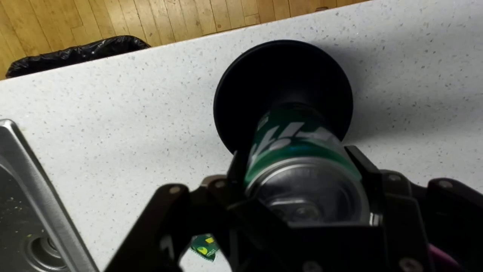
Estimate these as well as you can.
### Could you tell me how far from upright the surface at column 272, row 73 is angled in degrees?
72

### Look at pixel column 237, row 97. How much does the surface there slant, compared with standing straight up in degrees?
62

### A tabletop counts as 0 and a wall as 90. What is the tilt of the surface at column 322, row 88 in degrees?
37

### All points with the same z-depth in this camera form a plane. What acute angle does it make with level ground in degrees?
24

